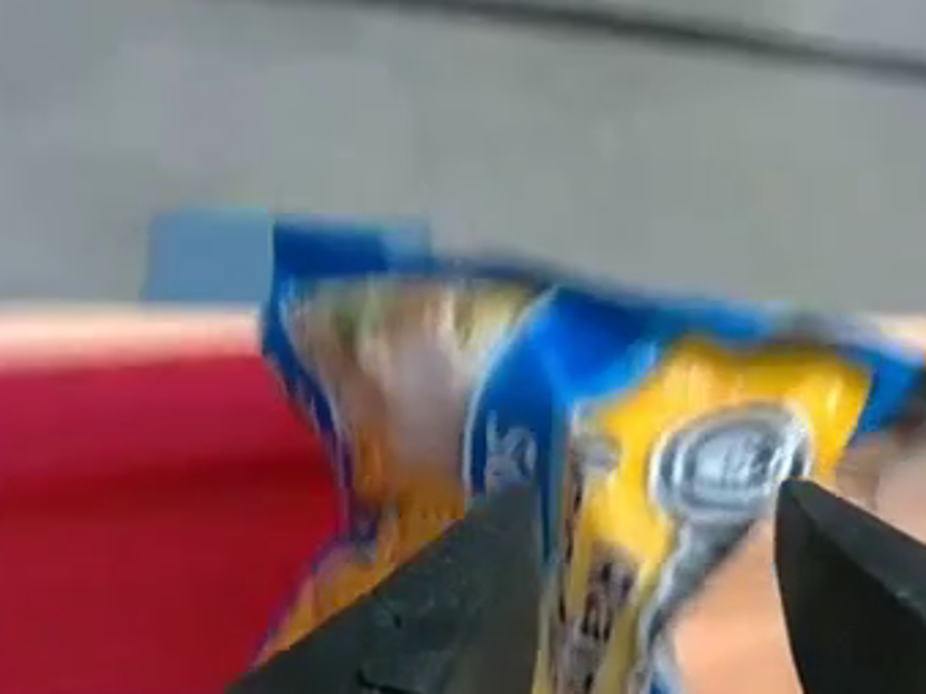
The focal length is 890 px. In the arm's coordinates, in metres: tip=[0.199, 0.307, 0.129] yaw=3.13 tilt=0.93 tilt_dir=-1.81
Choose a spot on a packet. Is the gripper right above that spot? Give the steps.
Packet: pixel (484, 378)
Spot straight below the gripper: (628, 552)
Offset right in the picture ≈ -0.019 m
Offset up in the picture ≈ 0.031 m
Picture right, in the arm's axes = (cos(yaw), sin(yaw)) = (cos(3.13), sin(3.13)) = (-1.000, 0.012)
Picture up, in the arm's axes = (-sin(yaw), cos(yaw)) = (-0.012, -1.000)
Move = offset right × picture right + offset up × picture up = -0.019 × (-1.000, 0.012) + 0.031 × (-0.012, -1.000) = (0.019, -0.031) m
Goal = tip + move = (0.199, 0.307) + (0.019, -0.031) = (0.218, 0.276) m
Length of the move = √(0.019² + (-0.031)²) = 0.036 m
Lined up (within 0.02 m)? 0.036 ≥ 0.02, so no
